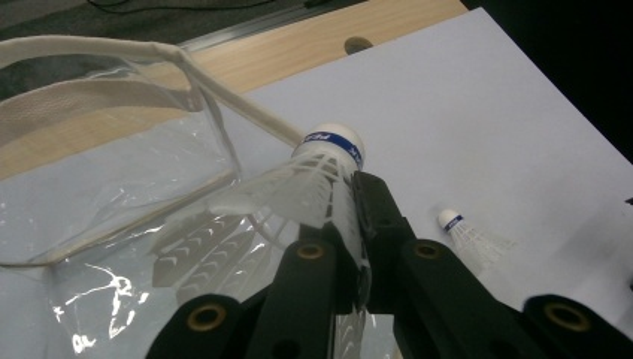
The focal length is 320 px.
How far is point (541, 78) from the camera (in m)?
0.52
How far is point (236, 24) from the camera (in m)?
1.31
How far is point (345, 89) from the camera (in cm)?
44.5
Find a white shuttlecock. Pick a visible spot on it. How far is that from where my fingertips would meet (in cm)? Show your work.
Where the fingertips would meet: pixel (346, 198), depth ≈ 11.2 cm
White shuttlecock: pixel (482, 247), depth ≈ 34.0 cm
Forward = object depth - fingertip depth = 34.0 - 11.2 = 22.8 cm
Right of the fingertips ≈ 16.7 cm
Down from the fingertips ≈ 6.6 cm
Total distance = sqrt(forward^2 + right^2 + down^2) = sqrt(22.8^2 + 16.7^2 + 6.6^2) = 29.0 cm
